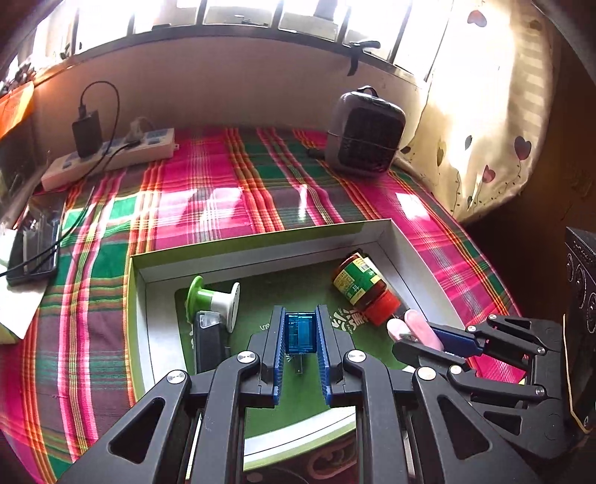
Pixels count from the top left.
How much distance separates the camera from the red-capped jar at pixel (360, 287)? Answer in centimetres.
approx. 17.2 cm

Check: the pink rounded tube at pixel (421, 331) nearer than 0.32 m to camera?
yes

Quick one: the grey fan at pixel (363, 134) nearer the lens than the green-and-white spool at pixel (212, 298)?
no

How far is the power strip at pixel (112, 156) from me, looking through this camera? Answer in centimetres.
approx. 23.1 cm

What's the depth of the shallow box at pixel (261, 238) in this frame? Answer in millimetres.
approx. 177 mm

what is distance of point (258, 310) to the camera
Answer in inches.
approx. 6.7 in

